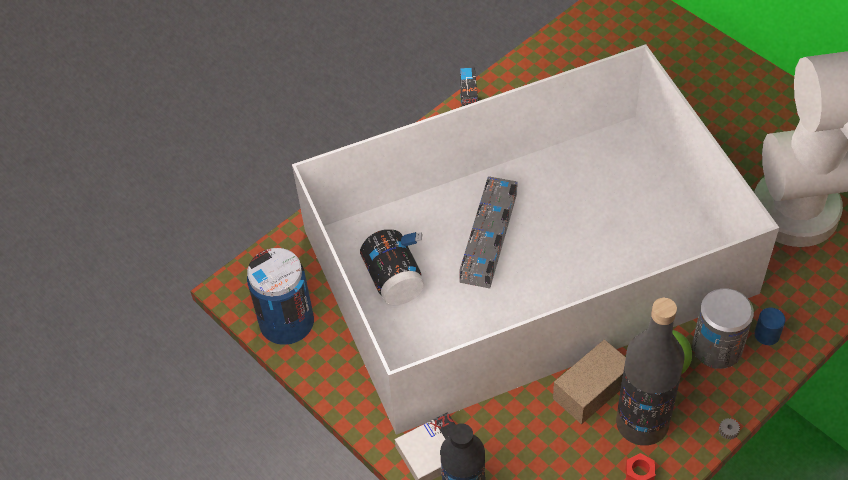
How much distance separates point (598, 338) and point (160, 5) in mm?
2279

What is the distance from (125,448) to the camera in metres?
2.91

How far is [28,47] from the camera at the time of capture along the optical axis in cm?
367.7

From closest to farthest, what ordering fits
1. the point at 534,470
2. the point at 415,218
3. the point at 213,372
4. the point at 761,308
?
the point at 534,470 < the point at 761,308 < the point at 415,218 < the point at 213,372

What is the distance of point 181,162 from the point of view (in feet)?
11.15

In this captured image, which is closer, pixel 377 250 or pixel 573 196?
pixel 377 250

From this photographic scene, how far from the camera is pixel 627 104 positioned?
7.105 ft

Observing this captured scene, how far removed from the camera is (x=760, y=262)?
1.91 metres

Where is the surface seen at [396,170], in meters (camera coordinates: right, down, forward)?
(-0.044, -0.110, 2.058)

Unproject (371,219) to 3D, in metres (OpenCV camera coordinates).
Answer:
(-0.085, -0.033, 2.097)

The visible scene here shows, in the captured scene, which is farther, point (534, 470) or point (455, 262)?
point (455, 262)

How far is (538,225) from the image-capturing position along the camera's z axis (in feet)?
6.81

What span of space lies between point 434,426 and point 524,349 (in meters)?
0.17

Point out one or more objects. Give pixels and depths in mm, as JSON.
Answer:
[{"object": "nut", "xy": [640, 462], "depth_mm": 1814}, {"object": "bottle", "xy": [462, 455], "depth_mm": 1689}]

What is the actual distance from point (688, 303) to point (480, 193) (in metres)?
0.40

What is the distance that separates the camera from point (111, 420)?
2956 millimetres

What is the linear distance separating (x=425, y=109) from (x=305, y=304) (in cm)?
162.7

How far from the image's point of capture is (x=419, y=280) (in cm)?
196.0
